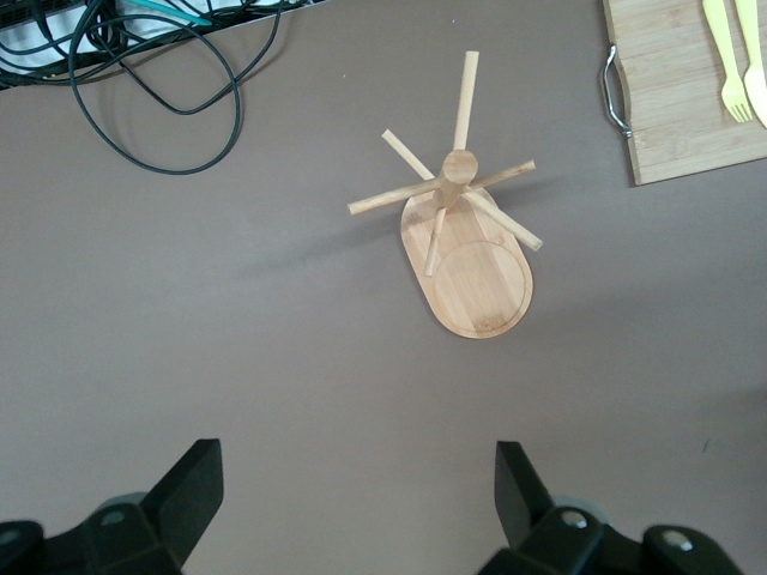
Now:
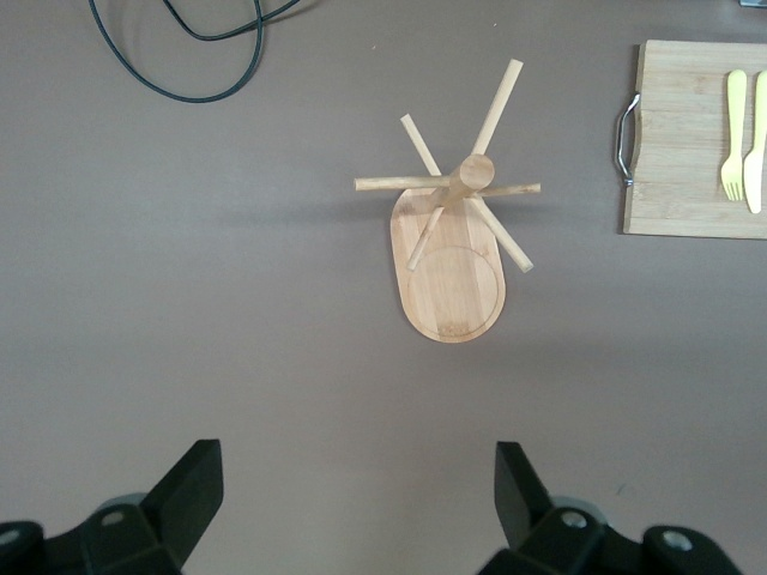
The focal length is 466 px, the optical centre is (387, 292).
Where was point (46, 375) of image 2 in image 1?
[121, 457]
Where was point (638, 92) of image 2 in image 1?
[613, 44]
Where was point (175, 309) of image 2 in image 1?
[221, 368]
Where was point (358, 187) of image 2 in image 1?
[353, 211]
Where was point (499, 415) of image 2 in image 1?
[557, 397]
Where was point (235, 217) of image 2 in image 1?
[255, 268]
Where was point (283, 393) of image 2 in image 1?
[340, 424]
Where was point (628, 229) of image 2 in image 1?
[640, 180]
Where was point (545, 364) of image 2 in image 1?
[591, 335]
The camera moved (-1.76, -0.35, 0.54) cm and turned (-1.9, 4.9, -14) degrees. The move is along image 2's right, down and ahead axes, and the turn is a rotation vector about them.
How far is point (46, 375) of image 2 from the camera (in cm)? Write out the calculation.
Same point in image 1: (121, 457)
Lens distortion: small
With the camera's turn undone = (121, 457) rotated by (1.9, -4.9, 14) degrees = (36, 372)
Shift in x = 36 - 46 = -10 px
Pixels from centre = 36 - 387 = -351 px
Depth = (focal length × move right - pixels from centre × move ahead) / shift = (466 × (-1.76) - (-351) × 0.54) / (-10) = (-820.16 - (-189.54)) / (-10) = -630.62 / (-10) = 63.1 cm
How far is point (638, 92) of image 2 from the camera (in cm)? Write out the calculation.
Same point in image 1: (613, 44)
Lens distortion: small
With the camera's turn undone = (613, 44) rotated by (1.9, -4.9, 14) degrees = (622, 91)
Shift in x = 622 - 638 = -16 px
Pixels from centre = 622 - 387 = 235 px
Depth = (focal length × move right - pixels from centre × move ahead) / shift = (466 × (-1.76) - 235 × 0.54) / (-16) = (-820.16 - 126.9) / (-16) = -947.06 / (-16) = 59.2 cm
